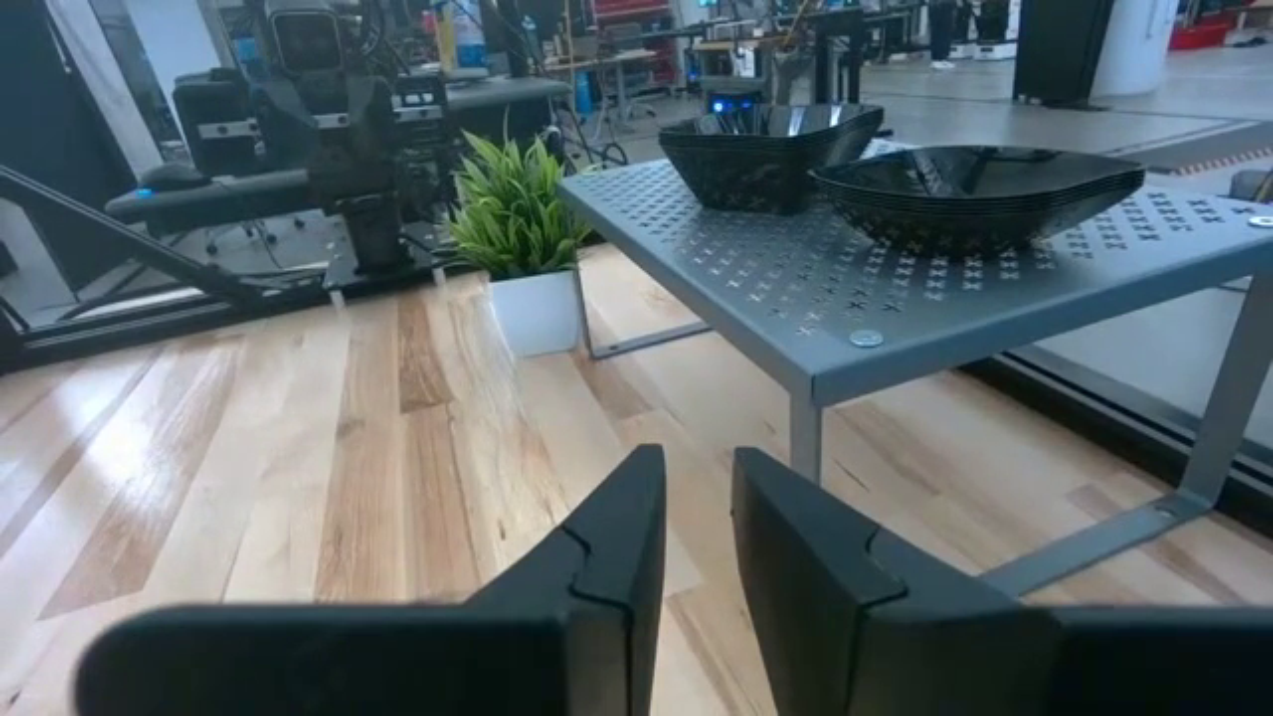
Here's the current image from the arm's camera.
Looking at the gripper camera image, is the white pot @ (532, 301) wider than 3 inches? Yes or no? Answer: No
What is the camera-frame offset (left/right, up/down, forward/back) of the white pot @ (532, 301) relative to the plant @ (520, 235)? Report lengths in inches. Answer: Right by 0.3 inches, down by 1.8 inches, forward by 0.6 inches
